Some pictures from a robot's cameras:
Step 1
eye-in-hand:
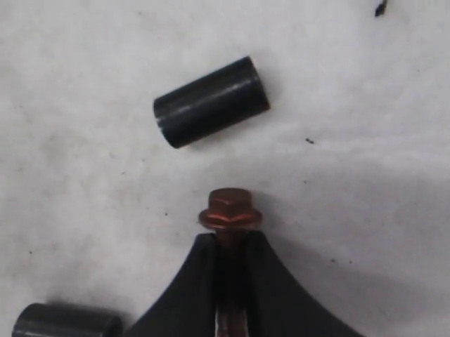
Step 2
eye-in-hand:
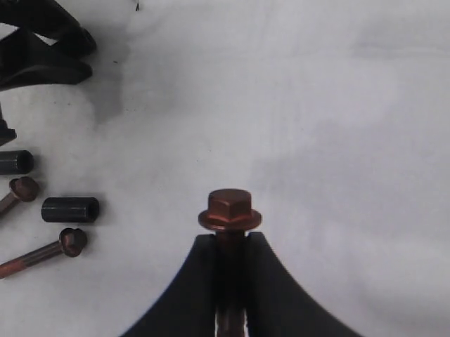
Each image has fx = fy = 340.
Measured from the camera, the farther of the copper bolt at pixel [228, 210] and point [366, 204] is point [366, 204].
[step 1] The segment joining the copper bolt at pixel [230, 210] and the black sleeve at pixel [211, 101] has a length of 3.5 centimetres.
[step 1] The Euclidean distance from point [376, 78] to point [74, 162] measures 10.8 centimetres.
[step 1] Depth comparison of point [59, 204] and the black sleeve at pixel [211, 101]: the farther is point [59, 204].
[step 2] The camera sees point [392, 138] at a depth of 22.5 centimetres.
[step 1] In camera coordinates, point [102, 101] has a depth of 12.2 centimetres.
